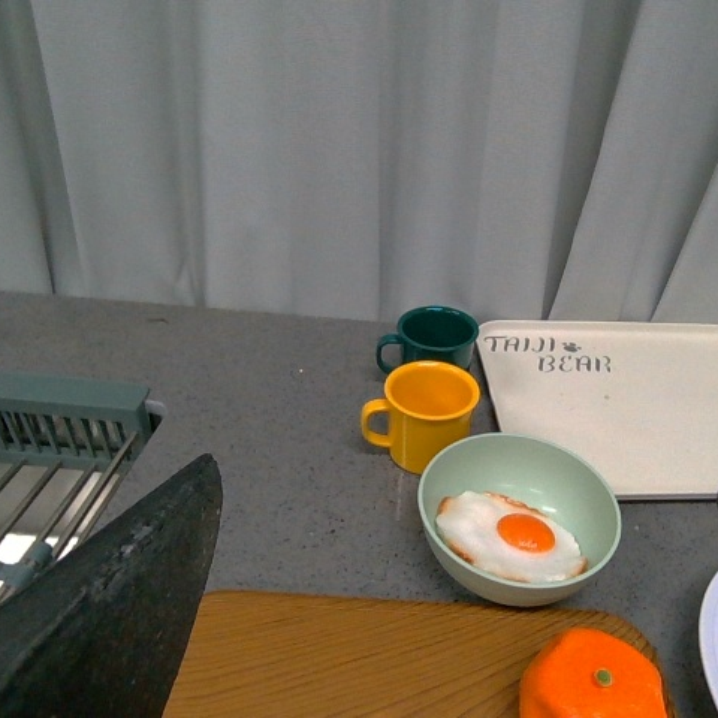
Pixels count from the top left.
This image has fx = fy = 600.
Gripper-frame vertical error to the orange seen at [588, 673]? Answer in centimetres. Down 20.5 centimetres
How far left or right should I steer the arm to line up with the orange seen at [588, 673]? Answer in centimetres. Right 7.6 centimetres
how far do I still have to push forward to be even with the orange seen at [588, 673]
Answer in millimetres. Around 95 millimetres
